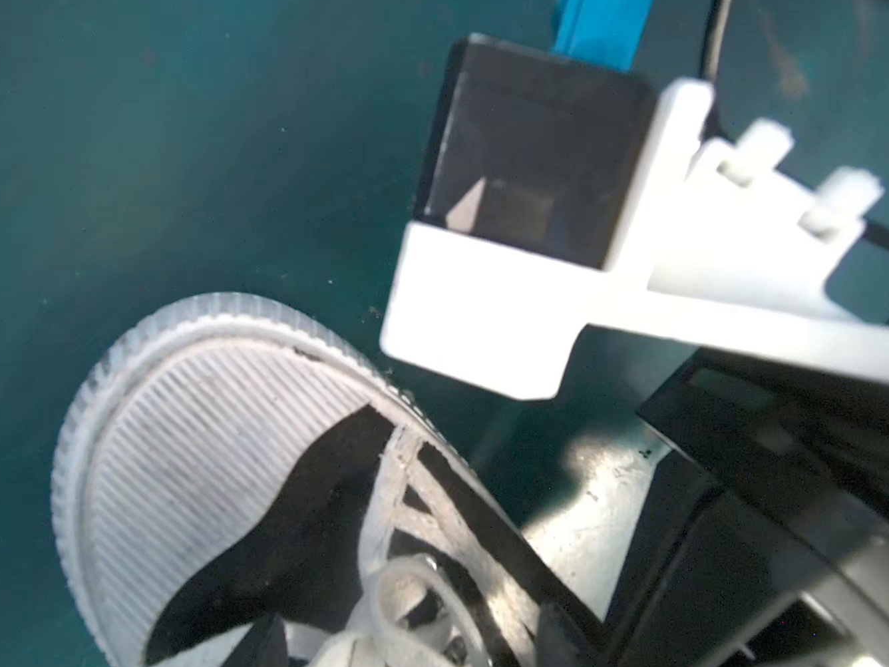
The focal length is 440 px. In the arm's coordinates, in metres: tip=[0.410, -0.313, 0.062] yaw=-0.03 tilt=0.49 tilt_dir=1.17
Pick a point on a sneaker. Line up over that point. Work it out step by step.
Sneaker: at (258, 488)
Going straight down, the gripper lands at: (395, 598)
Error right in the picture ≈ -0.032 m
Error up in the picture ≈ 0.022 m
Picture right, in the arm's axes = (cos(yaw), sin(yaw)) = (cos(-0.03), sin(-0.03)) = (1.000, -0.030)
Picture up, in the arm's axes = (-sin(yaw), cos(yaw)) = (0.030, 1.000)
Move = error right · picture right + error up · picture up = -0.032 · (1.000, -0.030) + 0.022 · (0.030, 1.000) = (-0.031, 0.023) m
Target = tip + move = (0.410, -0.313) + (-0.031, 0.023) = (0.379, -0.290) m
Length of the move = √((-0.031)² + 0.023²) = 0.039 m
Lined up before moving (within 0.02 m)? 0.039 ≥ 0.02, so no
